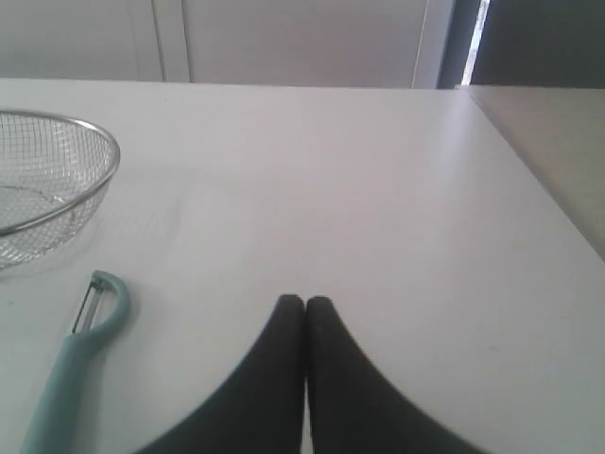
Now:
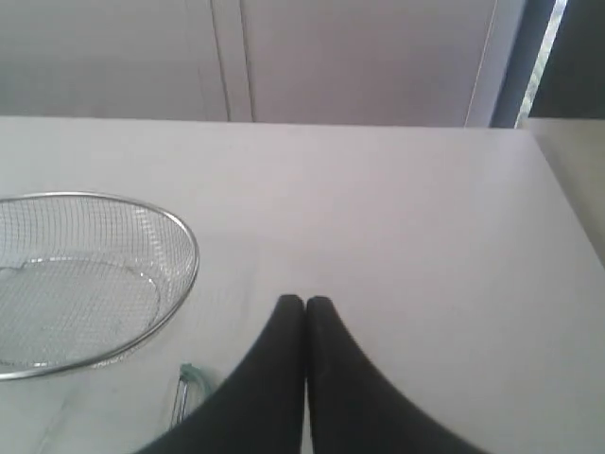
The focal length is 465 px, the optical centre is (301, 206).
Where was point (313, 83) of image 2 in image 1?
[257, 81]
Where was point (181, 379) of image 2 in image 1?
[93, 286]
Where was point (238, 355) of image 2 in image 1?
[164, 266]
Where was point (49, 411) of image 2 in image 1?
out of view
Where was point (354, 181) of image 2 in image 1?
[296, 128]
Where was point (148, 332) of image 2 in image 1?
[53, 215]
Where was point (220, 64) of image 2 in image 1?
[161, 58]
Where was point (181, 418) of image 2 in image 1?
[89, 324]
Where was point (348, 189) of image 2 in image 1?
[290, 134]
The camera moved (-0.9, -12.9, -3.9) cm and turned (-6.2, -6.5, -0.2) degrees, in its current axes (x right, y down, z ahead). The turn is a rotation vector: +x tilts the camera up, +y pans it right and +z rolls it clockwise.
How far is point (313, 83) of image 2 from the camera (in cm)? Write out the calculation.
Same point in image 1: (257, 81)
Lens distortion: small
Without the rotation = (257, 81) rotated by (6.2, 6.5, 0.2) degrees = (310, 26)
Parallax in y = 26 - 83 = -57 px
Pixels from centre = 26 - 206 = -180 px
Depth = (focal length * move down - pixels from centre * move ahead) / parallax = (465 * (-12.9) - (-180) * (-3.9)) / (-57) = (-5998.5 - 702) / (-57) = -6700.5 / (-57) = 117.6 cm
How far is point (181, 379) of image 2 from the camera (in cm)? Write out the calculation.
Same point in image 1: (93, 286)
Lens distortion: small
Without the rotation = (93, 286) rotated by (6.2, 6.5, 0.2) degrees = (155, 232)
Parallax in y = 232 - 379 = -147 px
Pixels from centre = 232 - 206 = 26 px
Depth = (focal length * move down - pixels from centre * move ahead) / parallax = (465 * (-12.9) - 26 * (-3.9)) / (-147) = (-5998.5 - (-101.4)) / (-147) = -5897.1 / (-147) = 40.1 cm
